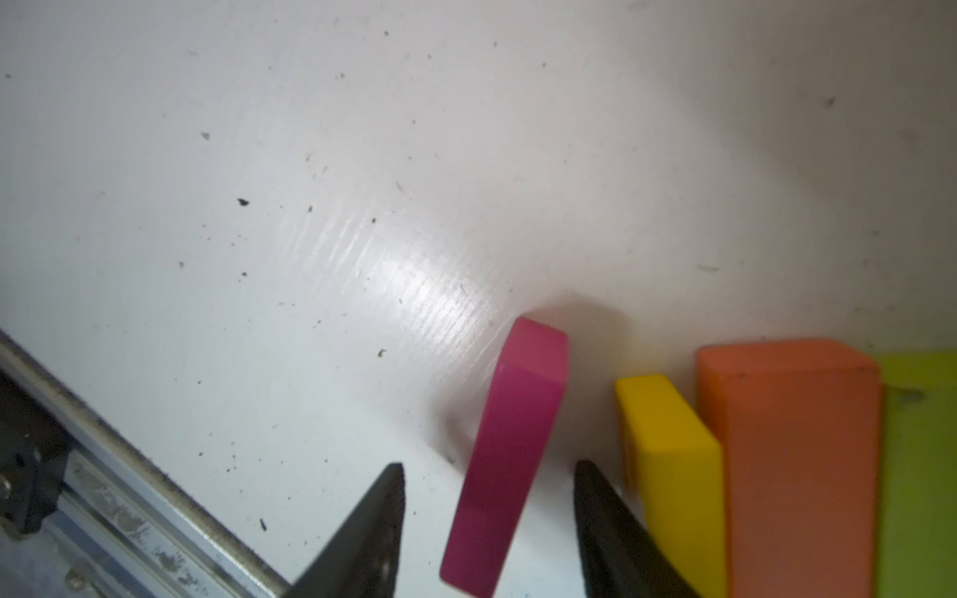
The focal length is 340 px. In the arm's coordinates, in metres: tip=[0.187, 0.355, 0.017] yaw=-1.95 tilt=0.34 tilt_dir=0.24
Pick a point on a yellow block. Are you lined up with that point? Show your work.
Yellow block: pixel (669, 467)
Going straight down, the gripper lands at: (488, 484)
Error right in the picture ≈ 0.041 m
Error up in the picture ≈ 0.023 m
Picture right, in the arm's axes = (cos(yaw), sin(yaw)) = (cos(-1.95), sin(-1.95)) = (-0.370, -0.929)
Picture up, in the arm's axes = (-sin(yaw), cos(yaw)) = (0.929, -0.370)
Move = error right × picture right + error up × picture up = 0.041 × (-0.370, -0.929) + 0.023 × (0.929, -0.370) = (0.006, -0.047) m
New position = tip + move = (0.187, 0.355) + (0.006, -0.047) = (0.193, 0.308) m
Length of the move = √(0.006² + (-0.047)²) = 0.047 m
Lined up (within 0.02 m)? 0.047 ≥ 0.02, so no
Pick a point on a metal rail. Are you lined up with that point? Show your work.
Metal rail: pixel (103, 492)
Going straight down, the gripper lands at: (488, 484)
Error right in the picture ≈ -0.179 m
Error up in the picture ≈ -0.042 m
Picture right, in the arm's axes = (cos(yaw), sin(yaw)) = (cos(-1.95), sin(-1.95)) = (-0.370, -0.929)
Picture up, in the arm's axes = (-sin(yaw), cos(yaw)) = (0.929, -0.370)
Move = error right × picture right + error up × picture up = -0.179 × (-0.370, -0.929) + (-0.042) × (0.929, -0.370) = (0.027, 0.182) m
New position = tip + move = (0.187, 0.355) + (0.027, 0.182) = (0.214, 0.537) m
Length of the move = √(0.027² + 0.182²) = 0.184 m
Lined up (within 0.02 m)? 0.184 ≥ 0.02, so no
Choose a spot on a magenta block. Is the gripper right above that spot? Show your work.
Magenta block: pixel (517, 439)
Going straight down, the gripper lands at: (488, 484)
Error right in the picture ≈ 0.009 m
Error up in the picture ≈ 0.024 m
Picture right, in the arm's axes = (cos(yaw), sin(yaw)) = (cos(-1.95), sin(-1.95)) = (-0.370, -0.929)
Picture up, in the arm's axes = (-sin(yaw), cos(yaw)) = (0.929, -0.370)
Move = error right × picture right + error up × picture up = 0.009 × (-0.370, -0.929) + 0.024 × (0.929, -0.370) = (0.019, -0.017) m
New position = tip + move = (0.187, 0.355) + (0.019, -0.017) = (0.206, 0.338) m
Length of the move = √(0.019² + (-0.017)²) = 0.025 m
Lined up (within 0.02 m)? 0.025 ≥ 0.02, so no
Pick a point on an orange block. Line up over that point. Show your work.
Orange block: pixel (793, 454)
Going straight down, the gripper lands at: (488, 484)
Error right in the picture ≈ 0.069 m
Error up in the picture ≈ 0.022 m
Picture right, in the arm's axes = (cos(yaw), sin(yaw)) = (cos(-1.95), sin(-1.95)) = (-0.370, -0.929)
Picture up, in the arm's axes = (-sin(yaw), cos(yaw)) = (0.929, -0.370)
Move = error right × picture right + error up × picture up = 0.069 × (-0.370, -0.929) + 0.022 × (0.929, -0.370) = (-0.005, -0.072) m
New position = tip + move = (0.187, 0.355) + (-0.005, -0.072) = (0.182, 0.283) m
Length of the move = √((-0.005)² + (-0.072)²) = 0.072 m
Lined up already (within 0.02 m)? 0.072 ≥ 0.02, so no
